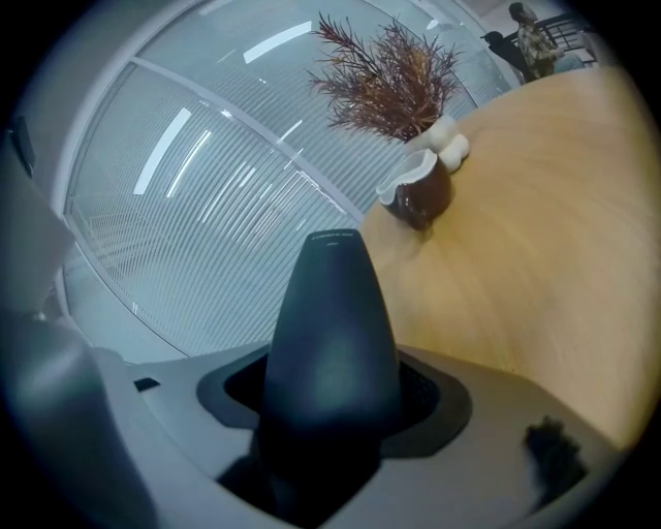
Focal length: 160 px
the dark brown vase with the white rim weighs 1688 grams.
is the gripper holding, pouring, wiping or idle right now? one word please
idle
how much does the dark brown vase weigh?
1688 grams
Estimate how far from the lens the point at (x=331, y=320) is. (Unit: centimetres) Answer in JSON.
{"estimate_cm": 7.6}
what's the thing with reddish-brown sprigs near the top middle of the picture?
a dried-looking plant
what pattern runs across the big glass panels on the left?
thin parallel stripes
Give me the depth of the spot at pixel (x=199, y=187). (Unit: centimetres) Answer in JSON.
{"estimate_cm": 48.0}
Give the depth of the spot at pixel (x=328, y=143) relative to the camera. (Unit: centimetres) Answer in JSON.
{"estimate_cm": 50.6}
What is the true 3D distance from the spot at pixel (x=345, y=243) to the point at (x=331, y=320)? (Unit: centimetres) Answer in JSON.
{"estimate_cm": 6.0}
